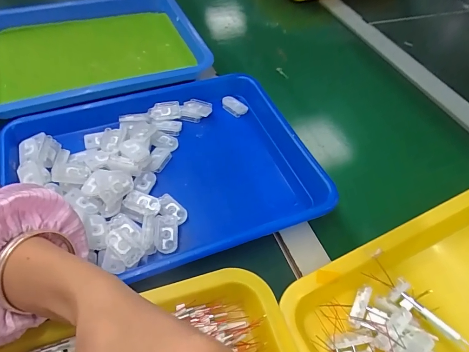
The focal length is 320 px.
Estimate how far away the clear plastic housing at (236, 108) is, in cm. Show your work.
Edge pixels: (222, 98), (245, 114)
Physical span ≈ 3.9 cm
Span in pixels = √((245 − 222)² + (114 − 98)²) = 28 px
Depth = focal length × physical span / span in pixels = 320 × 3.9 / 28 = 44.6 cm
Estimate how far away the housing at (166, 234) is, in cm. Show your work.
Edge pixels: (165, 215), (165, 254)
Physical span ≈ 3.9 cm
Span in pixels = 254 − 215 = 39 px
Depth = focal length × physical span / span in pixels = 320 × 3.9 / 39 = 32.0 cm
